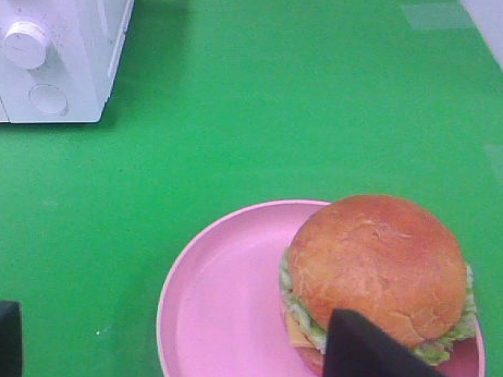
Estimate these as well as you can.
Sideways, where's the round button located at [24, 44] compared to the fingertips? (in millimetres) Roughly is fine. Use signs: + is left. 121
Would moving the gripper 200 mm in its pointing direction leave it still before the round button located at [24, 44]? True or false? true
Point the gripper at the round button located at [24, 44]: going by the camera picture, up or down? up
What lateral correction lines the TCP up with the burger? (in millimetres) Roughly is fine. Use signs: + is left. -110
Tell me how much farther the gripper must advance to line up with the burger. (in millimetres) Roughly is fine. 166
